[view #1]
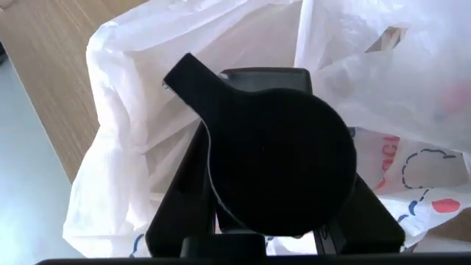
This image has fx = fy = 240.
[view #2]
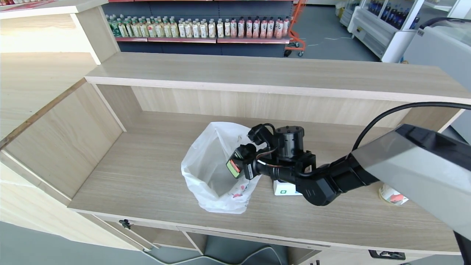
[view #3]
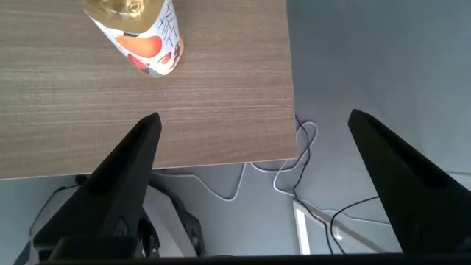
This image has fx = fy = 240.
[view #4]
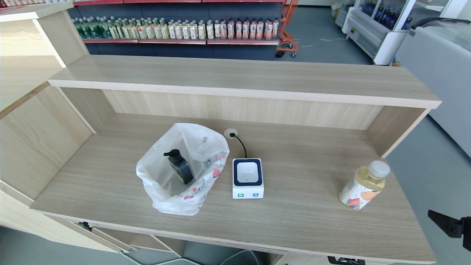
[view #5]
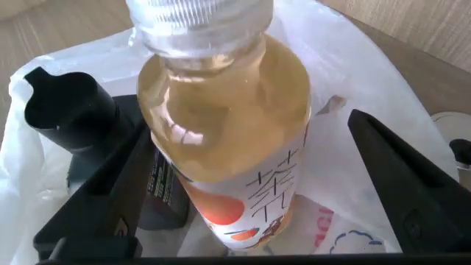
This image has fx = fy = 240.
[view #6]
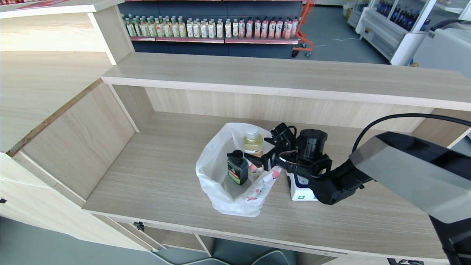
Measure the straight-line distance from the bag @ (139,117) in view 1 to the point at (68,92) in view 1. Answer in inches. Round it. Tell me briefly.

Looks like 7 inches.

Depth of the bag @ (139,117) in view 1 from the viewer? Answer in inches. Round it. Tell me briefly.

Depth: 8 inches.

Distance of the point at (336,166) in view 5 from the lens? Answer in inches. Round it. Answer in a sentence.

I'd estimate 7 inches.

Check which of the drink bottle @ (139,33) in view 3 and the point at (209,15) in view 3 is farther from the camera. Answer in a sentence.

The point at (209,15) in view 3 sits farther back.

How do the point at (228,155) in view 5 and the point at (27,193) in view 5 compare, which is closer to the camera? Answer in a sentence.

The point at (228,155) in view 5 is the nearer one.

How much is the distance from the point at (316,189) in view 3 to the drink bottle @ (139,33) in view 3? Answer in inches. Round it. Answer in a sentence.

I'd say 45 inches.

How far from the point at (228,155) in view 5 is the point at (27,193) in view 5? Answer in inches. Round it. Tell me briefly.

7 inches

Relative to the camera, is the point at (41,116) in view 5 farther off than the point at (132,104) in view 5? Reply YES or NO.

NO.

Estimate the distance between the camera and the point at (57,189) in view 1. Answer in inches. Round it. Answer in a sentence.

The camera is 42 inches from the point at (57,189) in view 1.

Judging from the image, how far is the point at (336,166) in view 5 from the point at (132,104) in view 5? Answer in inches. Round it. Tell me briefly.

6 inches

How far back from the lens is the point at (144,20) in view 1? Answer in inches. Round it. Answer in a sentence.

It's about 8 inches away.

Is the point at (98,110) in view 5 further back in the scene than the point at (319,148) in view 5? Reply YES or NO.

NO.

